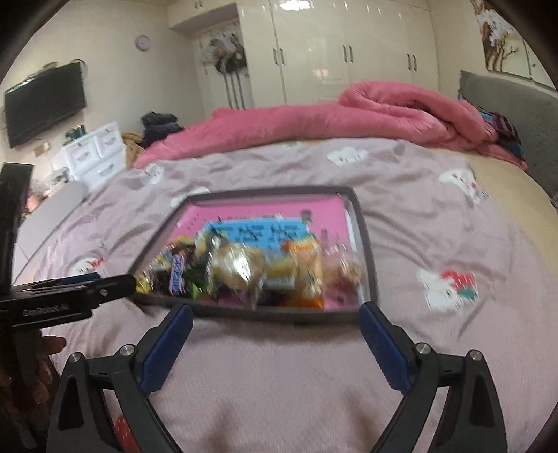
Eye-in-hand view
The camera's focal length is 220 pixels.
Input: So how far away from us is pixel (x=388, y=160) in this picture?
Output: 0.417 meters
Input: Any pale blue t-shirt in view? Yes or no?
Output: No
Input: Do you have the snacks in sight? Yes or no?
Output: Yes
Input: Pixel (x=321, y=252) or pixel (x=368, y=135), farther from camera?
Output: Pixel (x=368, y=135)
